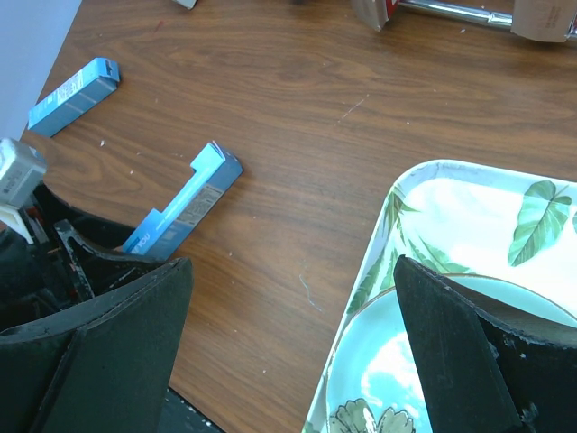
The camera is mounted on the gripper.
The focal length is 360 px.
the floral tray near 469,212 depth estimate: 0.284 m.
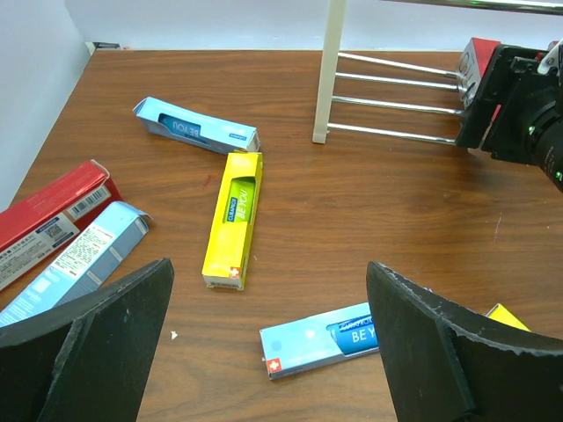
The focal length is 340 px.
the spot at 435,177 depth estimate: 0.436 m.
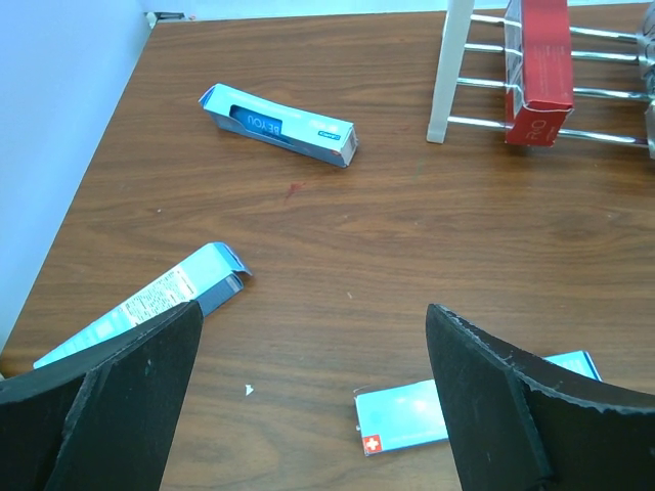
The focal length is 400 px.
the table near 358,235 depth estimate: 0.364 m.
